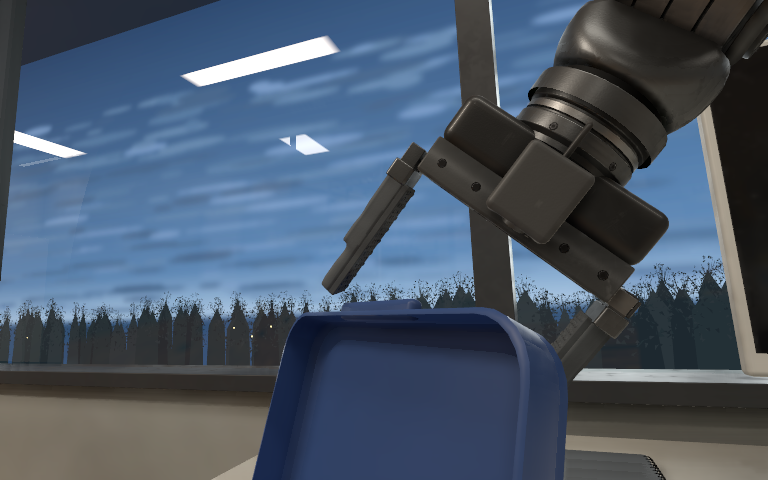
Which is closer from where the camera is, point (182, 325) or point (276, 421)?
point (276, 421)

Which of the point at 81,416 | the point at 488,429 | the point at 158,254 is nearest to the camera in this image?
the point at 488,429

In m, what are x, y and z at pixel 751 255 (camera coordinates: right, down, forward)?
(0.335, 0.014, 0.400)

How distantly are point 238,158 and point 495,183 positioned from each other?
1978.0cm

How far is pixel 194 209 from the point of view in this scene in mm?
19120

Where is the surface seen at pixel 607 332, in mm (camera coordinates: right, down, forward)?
(107, 44, 210)

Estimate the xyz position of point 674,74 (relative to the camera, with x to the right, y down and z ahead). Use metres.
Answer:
(0.123, -0.070, 0.186)

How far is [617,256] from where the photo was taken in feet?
0.662

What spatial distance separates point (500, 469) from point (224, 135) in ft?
67.913

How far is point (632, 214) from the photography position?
19.8cm

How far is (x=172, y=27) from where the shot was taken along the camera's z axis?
21.056 metres

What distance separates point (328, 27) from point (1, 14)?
60.773 ft

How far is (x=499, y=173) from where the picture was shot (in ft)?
0.701

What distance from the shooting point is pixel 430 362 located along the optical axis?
0.214 m

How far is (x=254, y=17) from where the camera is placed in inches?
763.15

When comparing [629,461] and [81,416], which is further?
[81,416]

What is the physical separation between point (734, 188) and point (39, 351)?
77.722ft

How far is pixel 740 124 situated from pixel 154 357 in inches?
742.92

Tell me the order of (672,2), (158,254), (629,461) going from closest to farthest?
1. (672,2)
2. (629,461)
3. (158,254)

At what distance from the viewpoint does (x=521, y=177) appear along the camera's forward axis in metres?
0.189

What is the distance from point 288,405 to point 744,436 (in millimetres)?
608

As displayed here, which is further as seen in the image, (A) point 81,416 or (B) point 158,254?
(B) point 158,254

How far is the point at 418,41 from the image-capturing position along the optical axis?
54.079 ft
